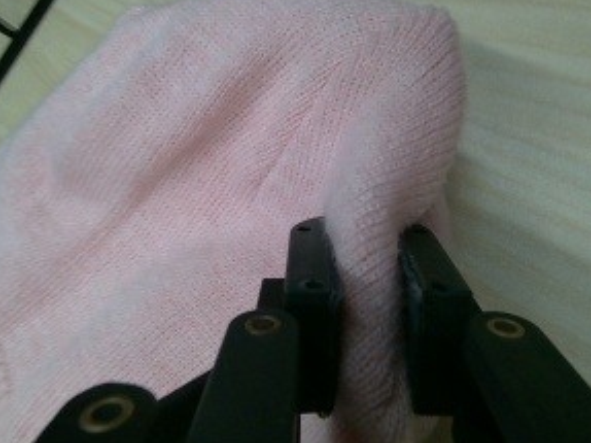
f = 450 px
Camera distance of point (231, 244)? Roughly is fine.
roughly 11 centimeters
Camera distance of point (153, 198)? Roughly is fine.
roughly 13 centimeters
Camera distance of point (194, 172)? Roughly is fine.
roughly 12 centimeters
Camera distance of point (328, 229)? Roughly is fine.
roughly 9 centimeters
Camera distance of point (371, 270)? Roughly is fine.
roughly 8 centimeters
